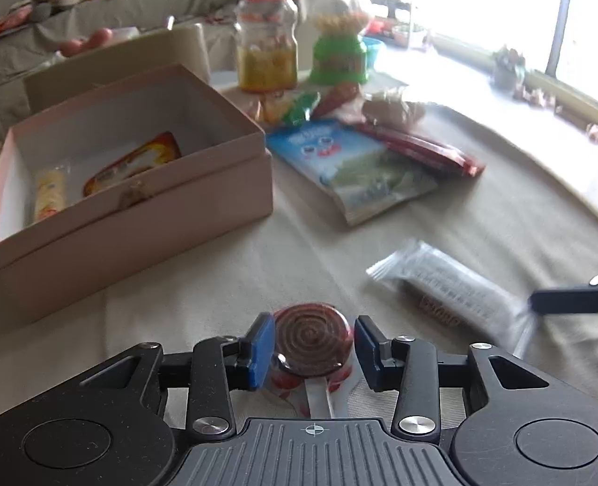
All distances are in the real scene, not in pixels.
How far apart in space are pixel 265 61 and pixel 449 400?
415 millimetres

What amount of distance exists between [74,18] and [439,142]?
2.02 metres

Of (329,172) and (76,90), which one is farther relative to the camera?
(76,90)

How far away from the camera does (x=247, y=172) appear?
22.4 cm

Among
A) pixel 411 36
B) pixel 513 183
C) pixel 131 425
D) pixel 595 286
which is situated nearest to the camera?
pixel 131 425

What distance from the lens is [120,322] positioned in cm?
18.8

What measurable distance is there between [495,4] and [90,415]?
3.28 m

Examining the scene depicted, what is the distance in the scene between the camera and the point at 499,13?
206.9 centimetres

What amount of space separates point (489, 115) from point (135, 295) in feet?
7.04

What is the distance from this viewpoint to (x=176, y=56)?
1.145 feet

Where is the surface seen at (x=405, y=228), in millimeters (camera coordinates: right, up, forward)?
(77, 10, 246)

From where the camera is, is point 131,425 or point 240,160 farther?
point 240,160

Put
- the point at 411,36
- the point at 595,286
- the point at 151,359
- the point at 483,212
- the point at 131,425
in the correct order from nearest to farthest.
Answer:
the point at 131,425, the point at 151,359, the point at 595,286, the point at 483,212, the point at 411,36

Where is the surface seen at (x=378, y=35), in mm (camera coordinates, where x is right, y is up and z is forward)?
(798, 2125, 3076)

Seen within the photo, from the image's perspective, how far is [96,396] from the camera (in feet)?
0.21

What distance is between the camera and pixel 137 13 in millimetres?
1488

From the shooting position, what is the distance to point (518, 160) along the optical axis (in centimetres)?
31.5

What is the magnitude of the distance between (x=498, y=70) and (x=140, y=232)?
274.8cm

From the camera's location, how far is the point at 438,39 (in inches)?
104.95

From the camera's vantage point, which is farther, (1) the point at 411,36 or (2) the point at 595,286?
(1) the point at 411,36

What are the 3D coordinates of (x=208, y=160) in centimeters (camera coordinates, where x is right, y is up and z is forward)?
(-5.5, 4.9, 20.2)

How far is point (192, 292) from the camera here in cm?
20.6

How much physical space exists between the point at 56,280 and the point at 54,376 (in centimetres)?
6.0
